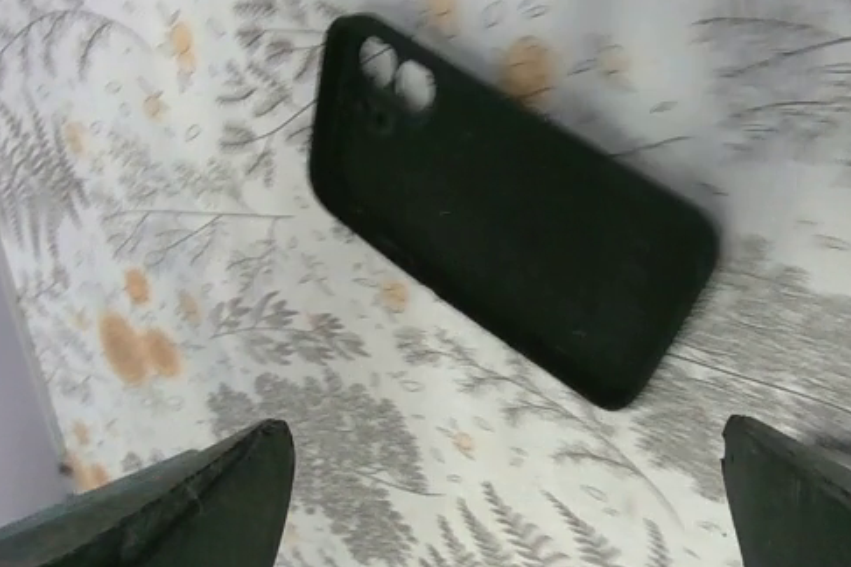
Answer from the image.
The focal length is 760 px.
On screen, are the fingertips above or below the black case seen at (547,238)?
below

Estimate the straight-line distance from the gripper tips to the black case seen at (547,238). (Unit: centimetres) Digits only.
11.1

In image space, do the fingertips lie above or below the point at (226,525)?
above

